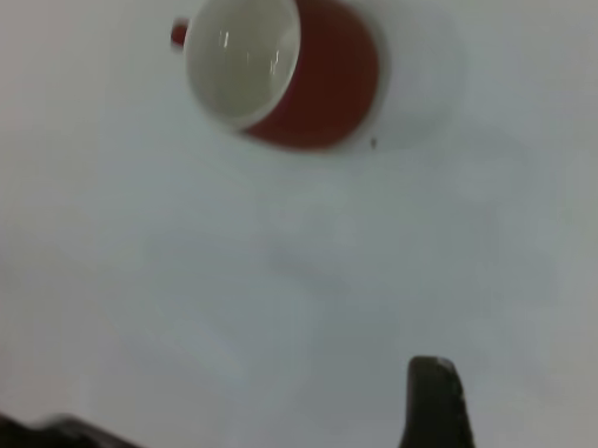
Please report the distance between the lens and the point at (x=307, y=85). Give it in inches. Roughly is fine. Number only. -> 14
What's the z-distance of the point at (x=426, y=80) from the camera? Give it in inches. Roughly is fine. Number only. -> 16
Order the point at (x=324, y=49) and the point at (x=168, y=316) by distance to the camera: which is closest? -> point at (x=324, y=49)
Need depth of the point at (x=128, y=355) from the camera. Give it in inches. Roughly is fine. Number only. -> 21
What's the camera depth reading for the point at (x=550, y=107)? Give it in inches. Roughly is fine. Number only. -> 15
